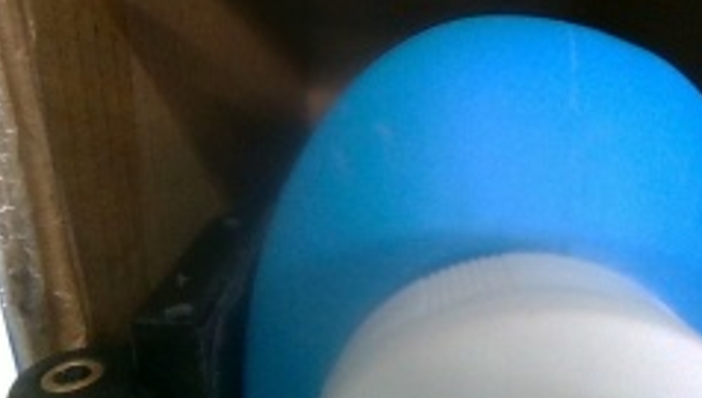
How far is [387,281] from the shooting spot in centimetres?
6.9

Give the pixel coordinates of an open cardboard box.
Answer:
(110, 119)

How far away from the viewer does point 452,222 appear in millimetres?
67

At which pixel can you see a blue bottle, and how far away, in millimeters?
(508, 193), 67 millimeters

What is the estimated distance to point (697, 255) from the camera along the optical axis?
7.0cm

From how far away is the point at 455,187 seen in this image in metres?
0.067

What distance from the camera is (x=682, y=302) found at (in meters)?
0.069

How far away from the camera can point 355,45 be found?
228 mm

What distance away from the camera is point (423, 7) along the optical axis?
22.3cm

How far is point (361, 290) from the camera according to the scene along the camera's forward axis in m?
0.070

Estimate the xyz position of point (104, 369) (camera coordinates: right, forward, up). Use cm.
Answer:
(-2.7, 7.3, -1.9)
